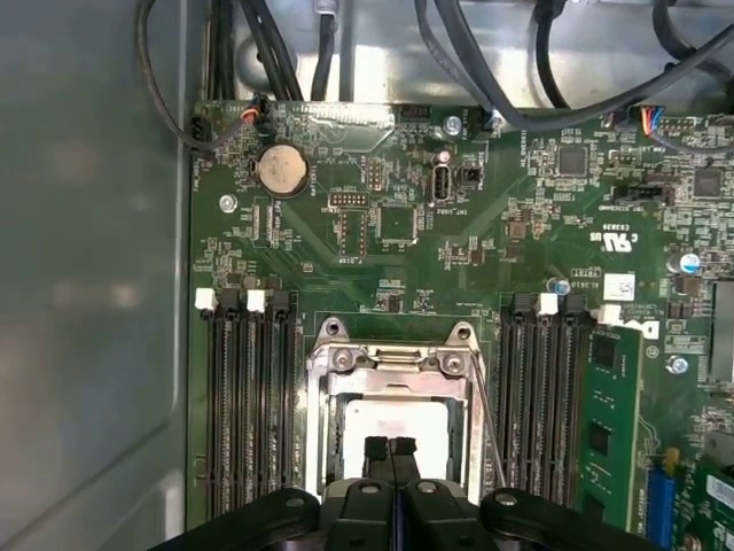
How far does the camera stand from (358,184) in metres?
0.194

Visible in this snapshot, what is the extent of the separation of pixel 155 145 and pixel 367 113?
0.085 m

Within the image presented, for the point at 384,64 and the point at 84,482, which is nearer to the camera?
the point at 84,482

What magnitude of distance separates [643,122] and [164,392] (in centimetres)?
21.6

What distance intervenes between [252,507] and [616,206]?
0.594ft

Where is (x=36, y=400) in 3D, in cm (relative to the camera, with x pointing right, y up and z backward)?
(-8.1, -2.9, -11.1)

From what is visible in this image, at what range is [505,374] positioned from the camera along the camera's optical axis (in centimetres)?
19.2

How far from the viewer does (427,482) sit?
11.7 centimetres

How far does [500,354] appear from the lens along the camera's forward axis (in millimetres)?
194

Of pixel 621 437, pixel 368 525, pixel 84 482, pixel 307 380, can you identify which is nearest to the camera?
pixel 368 525

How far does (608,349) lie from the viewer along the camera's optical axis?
0.174 metres

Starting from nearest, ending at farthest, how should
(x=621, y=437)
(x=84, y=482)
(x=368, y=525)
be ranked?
(x=368, y=525) → (x=84, y=482) → (x=621, y=437)

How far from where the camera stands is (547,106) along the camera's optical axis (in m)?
0.204

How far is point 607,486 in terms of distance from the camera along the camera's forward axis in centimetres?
17.3

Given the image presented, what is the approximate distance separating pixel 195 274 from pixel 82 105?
3.36 inches

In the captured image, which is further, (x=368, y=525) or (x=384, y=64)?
(x=384, y=64)

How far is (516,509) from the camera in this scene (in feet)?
0.336

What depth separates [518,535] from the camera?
10.2cm

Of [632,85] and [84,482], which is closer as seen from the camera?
[84,482]

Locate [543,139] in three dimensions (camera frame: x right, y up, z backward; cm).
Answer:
(7.6, 6.0, -19.3)

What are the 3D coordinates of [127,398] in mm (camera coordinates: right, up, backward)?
(-80, -40, -154)

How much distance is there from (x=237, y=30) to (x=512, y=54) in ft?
0.413

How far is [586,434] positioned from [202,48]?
23.5 centimetres
